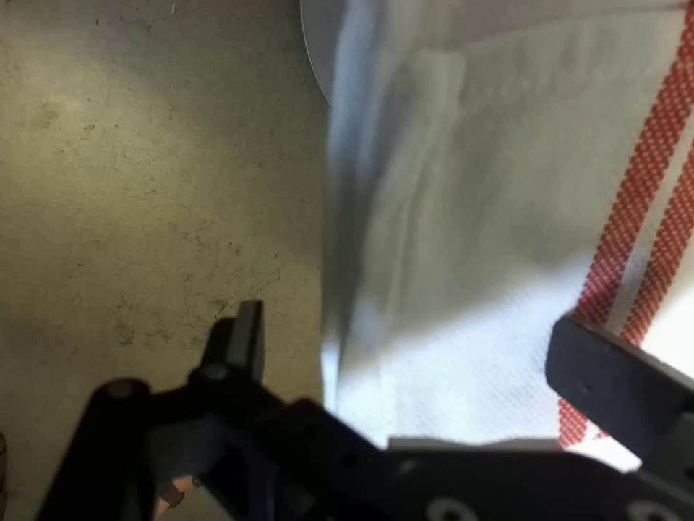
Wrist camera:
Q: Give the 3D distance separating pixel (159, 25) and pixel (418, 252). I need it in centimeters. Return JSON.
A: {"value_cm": 80.6}
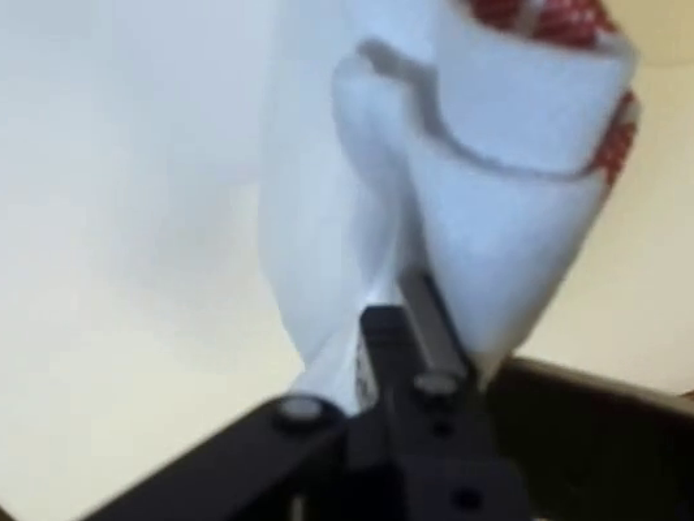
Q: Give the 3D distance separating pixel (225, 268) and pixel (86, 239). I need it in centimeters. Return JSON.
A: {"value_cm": 4.3}
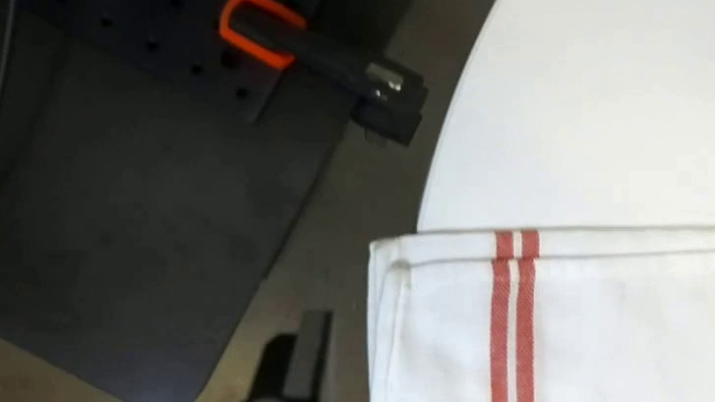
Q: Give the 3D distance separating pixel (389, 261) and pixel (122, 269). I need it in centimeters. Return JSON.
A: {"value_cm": 14.0}
